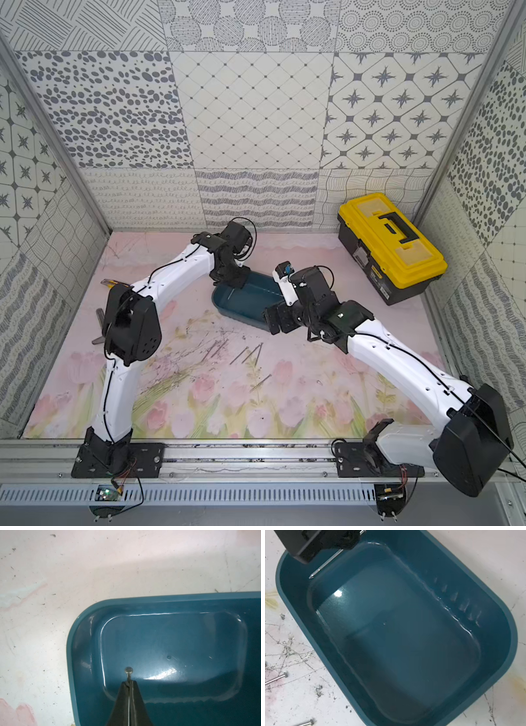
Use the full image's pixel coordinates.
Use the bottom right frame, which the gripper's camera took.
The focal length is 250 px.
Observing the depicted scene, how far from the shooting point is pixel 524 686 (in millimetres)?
292

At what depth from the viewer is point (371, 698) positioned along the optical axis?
289 mm

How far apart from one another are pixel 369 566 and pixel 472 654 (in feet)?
0.558

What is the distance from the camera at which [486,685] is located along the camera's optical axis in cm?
22.8

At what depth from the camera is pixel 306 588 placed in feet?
1.073

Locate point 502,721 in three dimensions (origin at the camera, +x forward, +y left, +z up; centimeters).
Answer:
(28.0, -10.9, -9.1)

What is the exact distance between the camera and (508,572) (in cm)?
34.1

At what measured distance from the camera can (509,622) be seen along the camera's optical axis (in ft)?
0.805

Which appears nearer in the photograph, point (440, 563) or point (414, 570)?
point (440, 563)

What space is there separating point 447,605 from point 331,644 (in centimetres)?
14.9

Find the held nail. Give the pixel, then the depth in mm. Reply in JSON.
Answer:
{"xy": [326, 563], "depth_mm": 342}

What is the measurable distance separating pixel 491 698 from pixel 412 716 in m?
0.086

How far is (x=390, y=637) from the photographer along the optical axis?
314 millimetres

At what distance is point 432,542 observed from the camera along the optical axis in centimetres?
27.9

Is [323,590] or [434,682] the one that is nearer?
[434,682]

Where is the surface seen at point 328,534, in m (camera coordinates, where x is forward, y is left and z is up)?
(0.169, 0.047, 0.060)

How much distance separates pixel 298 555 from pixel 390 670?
175 mm
